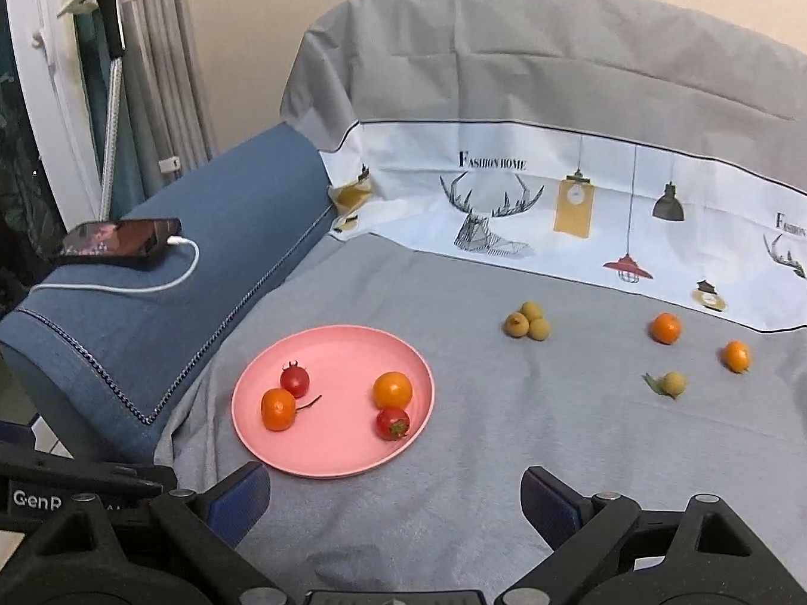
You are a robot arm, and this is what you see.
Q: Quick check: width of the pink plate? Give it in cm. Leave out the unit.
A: 19.8
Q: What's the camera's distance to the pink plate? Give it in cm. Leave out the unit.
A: 39.3
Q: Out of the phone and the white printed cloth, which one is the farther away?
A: white printed cloth
